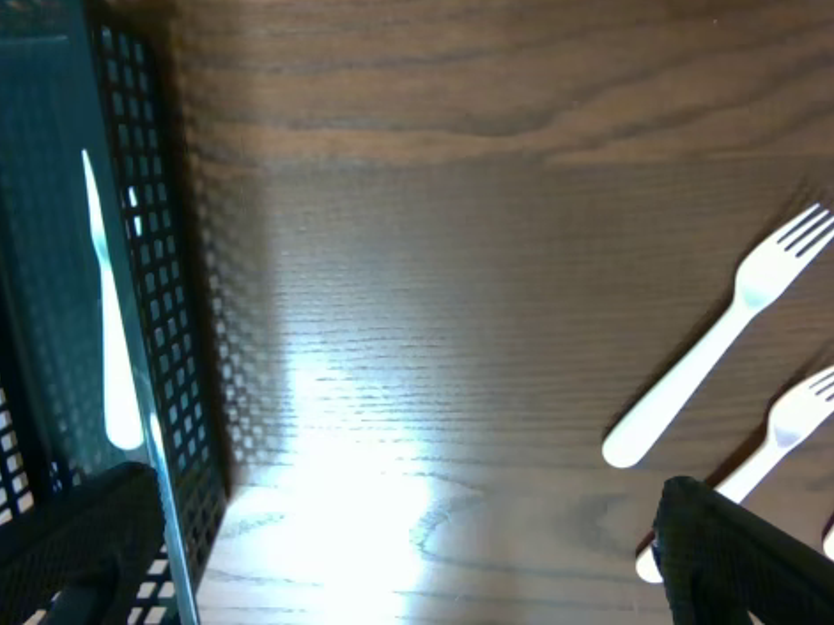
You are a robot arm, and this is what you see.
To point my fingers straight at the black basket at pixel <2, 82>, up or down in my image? Up.
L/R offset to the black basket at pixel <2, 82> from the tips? Left 19.6 centimeters.
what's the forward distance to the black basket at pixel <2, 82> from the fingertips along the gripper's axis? 22.2 centimeters.
